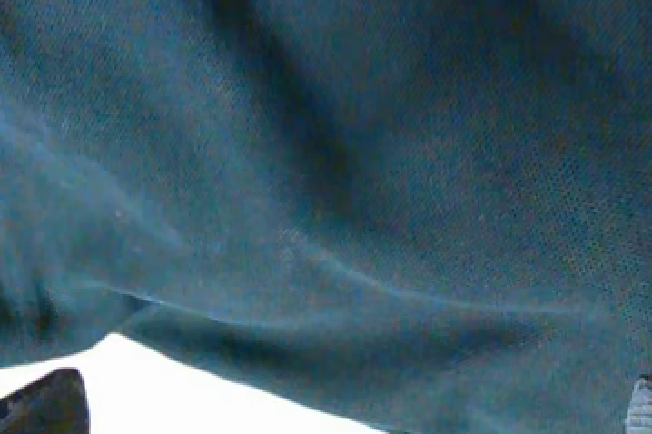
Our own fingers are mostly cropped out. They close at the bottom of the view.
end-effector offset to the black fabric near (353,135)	Left 0.1 centimeters; up 3.2 centimeters; forward 4.9 centimeters.
